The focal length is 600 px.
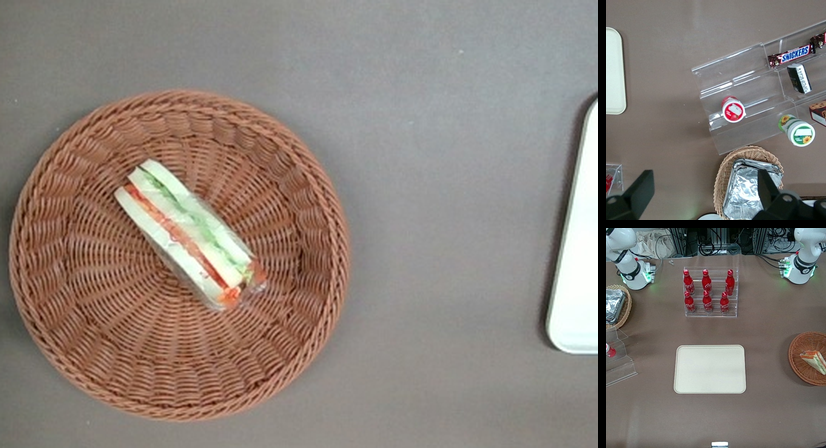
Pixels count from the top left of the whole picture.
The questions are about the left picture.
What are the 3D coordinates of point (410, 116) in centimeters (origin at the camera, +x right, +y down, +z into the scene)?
(10.2, -9.8, 58.0)

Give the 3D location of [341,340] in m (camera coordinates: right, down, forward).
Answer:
(0.042, 0.119, 0.603)

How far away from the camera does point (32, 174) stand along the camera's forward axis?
48.0 centimetres

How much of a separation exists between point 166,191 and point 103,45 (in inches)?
5.69

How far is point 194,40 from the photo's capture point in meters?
0.538

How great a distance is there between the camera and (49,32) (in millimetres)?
517

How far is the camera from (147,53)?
0.533 metres

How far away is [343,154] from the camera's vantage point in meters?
0.575

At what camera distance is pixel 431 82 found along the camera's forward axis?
0.578m

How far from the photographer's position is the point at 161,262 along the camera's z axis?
1.792 ft

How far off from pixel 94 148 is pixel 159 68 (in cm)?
9.3

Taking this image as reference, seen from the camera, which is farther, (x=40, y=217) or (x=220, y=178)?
(x=220, y=178)

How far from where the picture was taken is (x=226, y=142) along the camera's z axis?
21.35 inches

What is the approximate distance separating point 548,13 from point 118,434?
22.66 inches

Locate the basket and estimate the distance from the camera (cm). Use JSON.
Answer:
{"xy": [181, 253], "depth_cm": 46.5}

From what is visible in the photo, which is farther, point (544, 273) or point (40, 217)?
point (544, 273)

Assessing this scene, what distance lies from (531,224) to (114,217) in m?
0.404

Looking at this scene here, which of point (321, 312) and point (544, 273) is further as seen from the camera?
point (544, 273)
